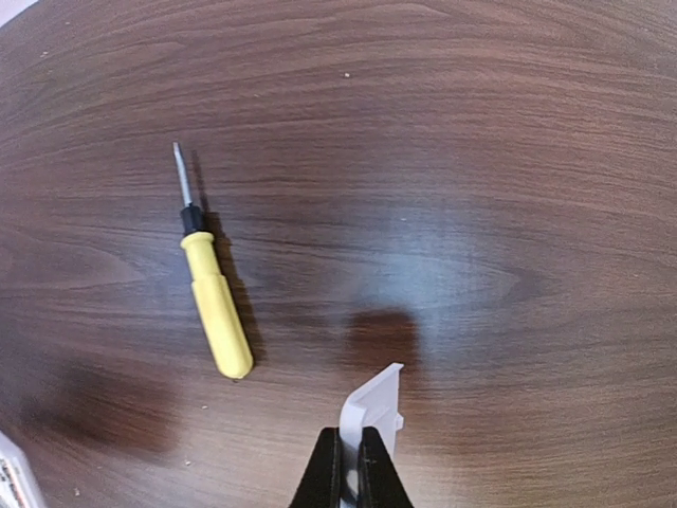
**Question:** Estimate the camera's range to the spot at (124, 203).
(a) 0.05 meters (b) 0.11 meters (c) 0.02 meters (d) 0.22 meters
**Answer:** d

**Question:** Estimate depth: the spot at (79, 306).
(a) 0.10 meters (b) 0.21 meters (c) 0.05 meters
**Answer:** b

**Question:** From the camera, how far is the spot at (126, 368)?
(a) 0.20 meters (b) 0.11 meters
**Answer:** a

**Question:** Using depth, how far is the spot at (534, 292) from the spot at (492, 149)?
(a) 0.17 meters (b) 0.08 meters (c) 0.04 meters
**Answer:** b

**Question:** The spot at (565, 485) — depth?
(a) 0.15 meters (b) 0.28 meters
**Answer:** a

